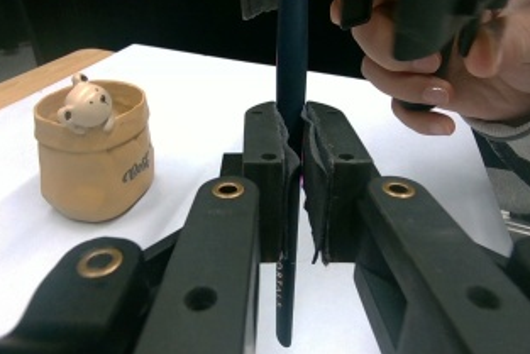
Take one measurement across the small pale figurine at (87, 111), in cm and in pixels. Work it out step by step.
Real size ~ 3.0 cm
Endpoints: (79, 132), (98, 87)
Size in the image = sqrt((98 - 79)**2 + (132 - 87)**2) = 49 px
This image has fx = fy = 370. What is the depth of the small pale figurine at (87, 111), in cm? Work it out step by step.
Depth = focal length * real size / size in the image = 370 * 3.0 / 49 = 22.7 cm
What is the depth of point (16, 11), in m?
2.292
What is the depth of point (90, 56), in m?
0.586
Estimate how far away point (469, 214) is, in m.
0.301
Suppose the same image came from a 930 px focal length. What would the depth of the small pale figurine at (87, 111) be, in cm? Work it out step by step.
Depth = focal length * real size / size in the image = 930 * 3.0 / 49 = 56.9 cm
